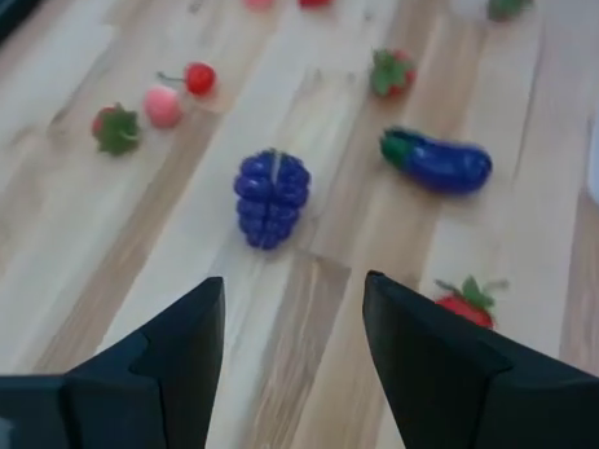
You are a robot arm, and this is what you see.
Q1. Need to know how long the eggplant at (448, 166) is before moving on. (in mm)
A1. close to 71 millimeters

